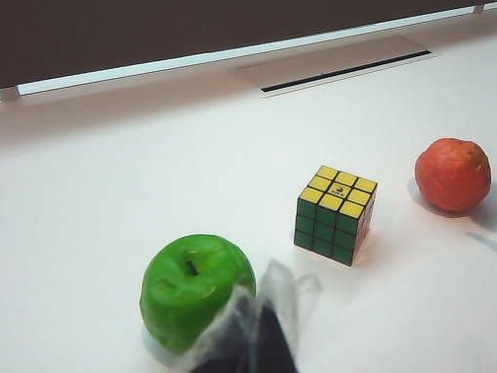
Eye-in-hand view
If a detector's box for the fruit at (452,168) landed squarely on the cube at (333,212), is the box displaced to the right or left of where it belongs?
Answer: Left
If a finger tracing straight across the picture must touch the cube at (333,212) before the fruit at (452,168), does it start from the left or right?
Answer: Left
